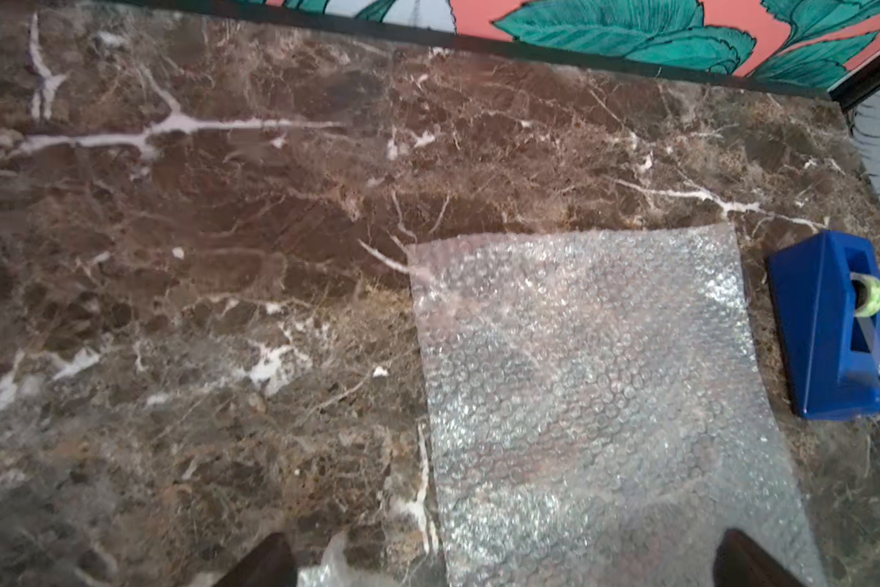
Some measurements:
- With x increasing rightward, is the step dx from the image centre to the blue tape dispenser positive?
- yes
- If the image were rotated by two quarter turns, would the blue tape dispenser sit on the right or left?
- left
